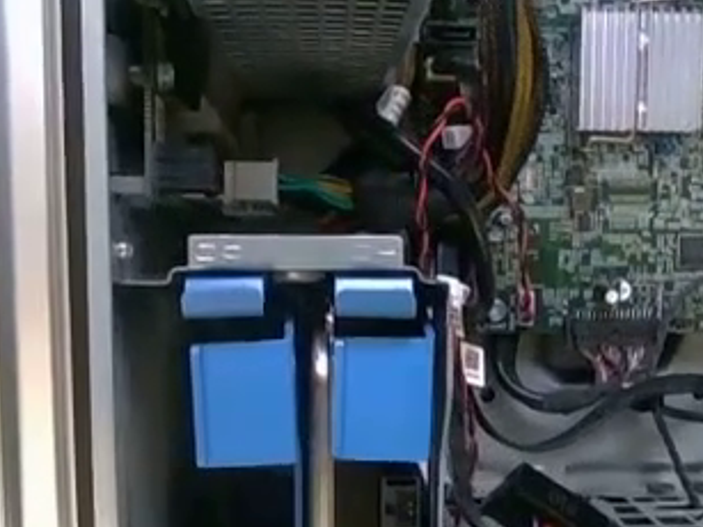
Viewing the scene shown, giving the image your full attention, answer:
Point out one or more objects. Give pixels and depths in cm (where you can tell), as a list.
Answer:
- multicoloured cable plug (553, 509)
- disk (383, 397): 18.8 cm

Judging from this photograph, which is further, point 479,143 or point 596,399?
point 596,399

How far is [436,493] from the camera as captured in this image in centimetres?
19.4

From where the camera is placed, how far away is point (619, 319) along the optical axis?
324 millimetres

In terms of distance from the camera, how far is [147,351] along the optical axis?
201mm

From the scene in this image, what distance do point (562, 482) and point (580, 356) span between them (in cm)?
4.9

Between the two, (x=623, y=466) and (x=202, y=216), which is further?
(x=623, y=466)

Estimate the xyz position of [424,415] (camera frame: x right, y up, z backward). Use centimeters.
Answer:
(1.5, -3.2, -18.8)

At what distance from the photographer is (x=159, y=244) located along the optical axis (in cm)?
20.1

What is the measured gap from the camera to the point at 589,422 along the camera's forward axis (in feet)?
1.089

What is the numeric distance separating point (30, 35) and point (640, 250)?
236 millimetres

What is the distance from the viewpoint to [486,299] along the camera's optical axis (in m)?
0.307

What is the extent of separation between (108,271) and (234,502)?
17.2cm

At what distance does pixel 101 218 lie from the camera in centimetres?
17.4

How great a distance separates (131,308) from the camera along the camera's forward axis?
0.185 metres

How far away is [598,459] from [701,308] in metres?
0.068

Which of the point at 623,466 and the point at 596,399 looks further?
the point at 623,466

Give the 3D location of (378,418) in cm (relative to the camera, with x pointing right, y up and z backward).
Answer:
(0.6, -3.3, -18.8)
